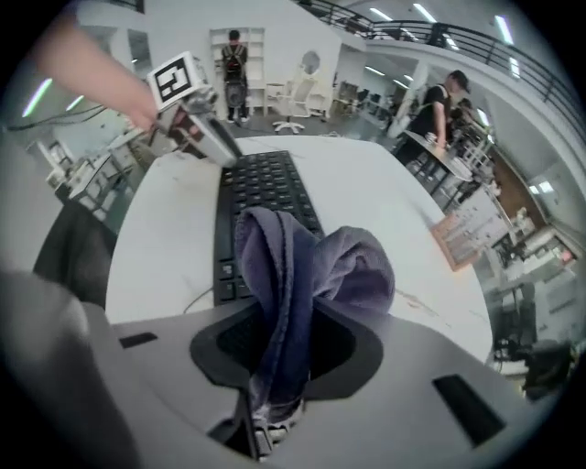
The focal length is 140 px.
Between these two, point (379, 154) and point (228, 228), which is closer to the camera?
point (228, 228)

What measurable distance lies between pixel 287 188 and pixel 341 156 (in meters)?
0.215

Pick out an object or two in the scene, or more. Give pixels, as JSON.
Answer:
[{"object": "blue cloth", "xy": [352, 269]}]

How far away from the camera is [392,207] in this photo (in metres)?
0.229

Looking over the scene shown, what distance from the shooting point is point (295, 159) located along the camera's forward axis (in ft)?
0.890

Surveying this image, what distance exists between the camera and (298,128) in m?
2.092

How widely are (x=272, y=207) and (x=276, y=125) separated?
2595 millimetres

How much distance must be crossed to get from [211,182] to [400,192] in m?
0.393

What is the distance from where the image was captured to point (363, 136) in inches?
96.94

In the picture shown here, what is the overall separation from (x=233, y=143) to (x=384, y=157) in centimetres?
42.1

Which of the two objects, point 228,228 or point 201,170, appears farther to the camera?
point 201,170

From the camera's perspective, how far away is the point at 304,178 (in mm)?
241

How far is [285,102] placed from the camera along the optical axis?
7.994 ft

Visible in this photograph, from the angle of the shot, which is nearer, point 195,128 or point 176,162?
point 195,128

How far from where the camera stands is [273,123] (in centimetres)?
217.2

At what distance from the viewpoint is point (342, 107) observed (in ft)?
9.873

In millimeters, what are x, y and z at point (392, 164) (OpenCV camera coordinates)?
(303, -193, 335)

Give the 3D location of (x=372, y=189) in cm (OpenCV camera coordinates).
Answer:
(16.4, -8.1, 25.0)
